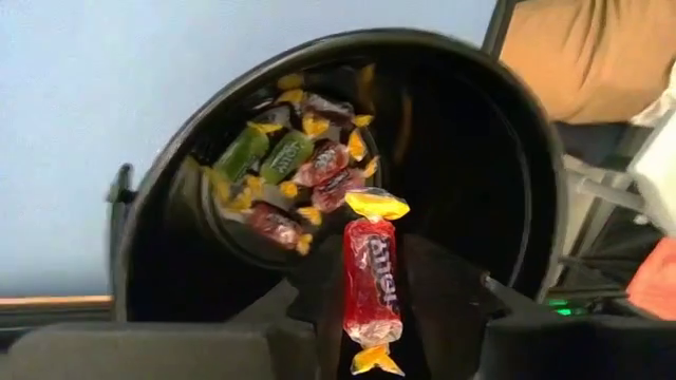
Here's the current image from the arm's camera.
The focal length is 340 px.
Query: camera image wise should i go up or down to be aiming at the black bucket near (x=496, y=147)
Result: up
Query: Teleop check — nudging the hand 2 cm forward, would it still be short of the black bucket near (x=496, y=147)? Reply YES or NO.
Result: YES
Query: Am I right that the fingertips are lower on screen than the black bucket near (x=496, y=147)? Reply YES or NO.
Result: YES
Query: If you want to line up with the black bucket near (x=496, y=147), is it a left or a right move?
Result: right
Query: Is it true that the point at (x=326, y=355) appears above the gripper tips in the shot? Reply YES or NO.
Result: NO
